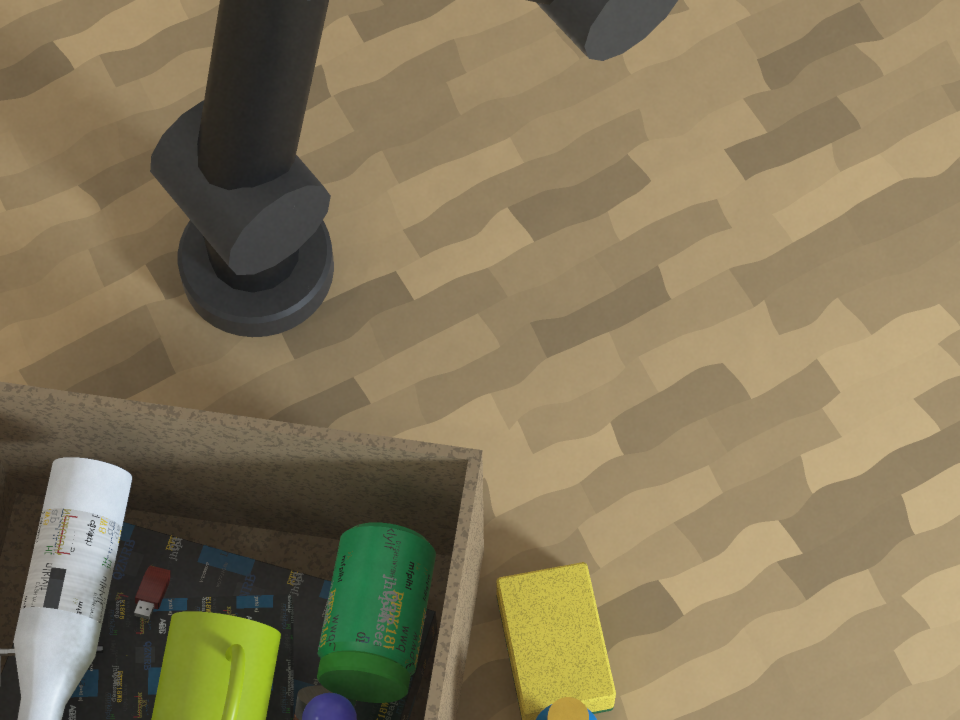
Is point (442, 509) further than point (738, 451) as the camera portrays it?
No

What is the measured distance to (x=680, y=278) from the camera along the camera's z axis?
6.561 ft

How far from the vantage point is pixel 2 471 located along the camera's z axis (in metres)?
1.86

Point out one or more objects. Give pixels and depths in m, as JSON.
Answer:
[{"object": "sponge", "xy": [555, 639], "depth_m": 1.824}]

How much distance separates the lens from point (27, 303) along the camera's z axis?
199.4 cm

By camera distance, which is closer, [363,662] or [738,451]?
[363,662]

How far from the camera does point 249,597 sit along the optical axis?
1.74 meters

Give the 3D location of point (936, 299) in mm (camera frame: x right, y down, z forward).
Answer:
(393, -52, 1990)

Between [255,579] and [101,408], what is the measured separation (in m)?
0.21

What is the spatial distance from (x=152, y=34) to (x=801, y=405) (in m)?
0.68

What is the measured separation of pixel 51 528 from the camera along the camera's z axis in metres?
1.69

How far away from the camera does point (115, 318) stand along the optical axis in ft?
6.52

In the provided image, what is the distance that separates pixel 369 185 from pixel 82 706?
0.56 meters

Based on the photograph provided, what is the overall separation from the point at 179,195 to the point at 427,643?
0.41 metres

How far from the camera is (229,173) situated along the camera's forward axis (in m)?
1.79

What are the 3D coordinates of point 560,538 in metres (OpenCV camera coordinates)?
(0.066, 0.147, 1.902)

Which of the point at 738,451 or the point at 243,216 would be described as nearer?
the point at 243,216

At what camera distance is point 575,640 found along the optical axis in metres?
1.82
